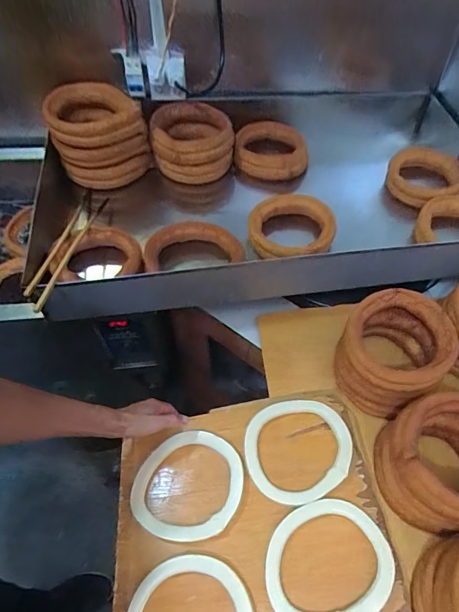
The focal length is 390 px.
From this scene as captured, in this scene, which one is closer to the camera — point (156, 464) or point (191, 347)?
point (156, 464)

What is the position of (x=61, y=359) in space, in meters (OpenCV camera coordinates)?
(-0.478, 0.173, 1.189)

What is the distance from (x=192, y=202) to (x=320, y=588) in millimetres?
979

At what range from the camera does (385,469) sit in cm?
60.2

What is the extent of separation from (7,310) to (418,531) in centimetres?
88.1

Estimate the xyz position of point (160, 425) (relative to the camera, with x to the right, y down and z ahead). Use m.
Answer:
(-0.115, 0.213, 0.660)

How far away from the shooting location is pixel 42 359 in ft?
3.906

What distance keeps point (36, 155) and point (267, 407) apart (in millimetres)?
969

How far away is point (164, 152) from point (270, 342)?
54.0 centimetres

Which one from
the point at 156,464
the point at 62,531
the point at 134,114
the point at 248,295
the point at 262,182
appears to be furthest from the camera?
the point at 62,531

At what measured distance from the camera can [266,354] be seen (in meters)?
0.850

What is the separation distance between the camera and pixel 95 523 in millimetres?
1311

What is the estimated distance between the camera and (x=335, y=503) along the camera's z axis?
60.0 cm

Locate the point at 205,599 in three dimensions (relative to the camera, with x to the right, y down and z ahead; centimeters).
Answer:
(-3.7, 46.7, 55.2)

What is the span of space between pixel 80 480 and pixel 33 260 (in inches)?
38.06

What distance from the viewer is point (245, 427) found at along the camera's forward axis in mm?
723

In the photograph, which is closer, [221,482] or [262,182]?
[221,482]

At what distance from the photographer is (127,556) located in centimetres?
61.6

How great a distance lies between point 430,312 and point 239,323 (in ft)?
1.316

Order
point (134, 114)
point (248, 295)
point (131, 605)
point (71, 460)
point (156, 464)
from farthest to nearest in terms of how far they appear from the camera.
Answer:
point (71, 460)
point (134, 114)
point (248, 295)
point (156, 464)
point (131, 605)

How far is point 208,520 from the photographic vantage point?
616 millimetres

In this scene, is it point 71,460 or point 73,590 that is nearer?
point 73,590

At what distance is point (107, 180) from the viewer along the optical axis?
1034 mm
